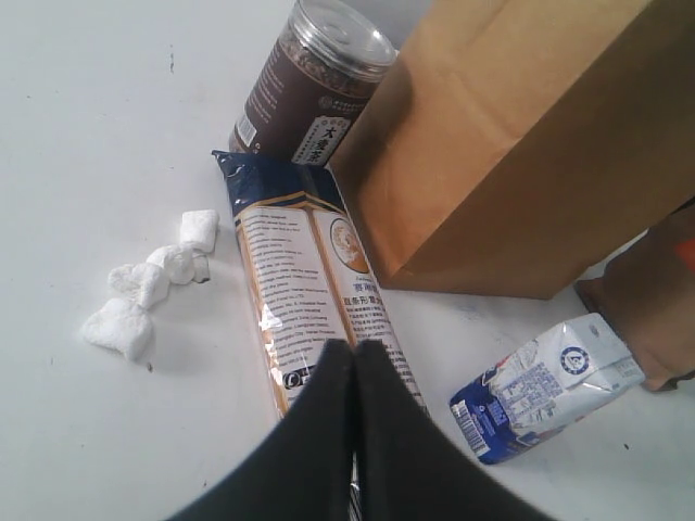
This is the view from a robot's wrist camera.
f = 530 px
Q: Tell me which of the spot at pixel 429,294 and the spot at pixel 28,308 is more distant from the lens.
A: the spot at pixel 429,294
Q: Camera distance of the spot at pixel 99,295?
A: around 10.6 inches
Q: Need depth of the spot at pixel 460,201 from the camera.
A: around 12.7 inches
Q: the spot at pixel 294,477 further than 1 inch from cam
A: yes
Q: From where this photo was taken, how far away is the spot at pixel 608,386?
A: around 10.6 inches
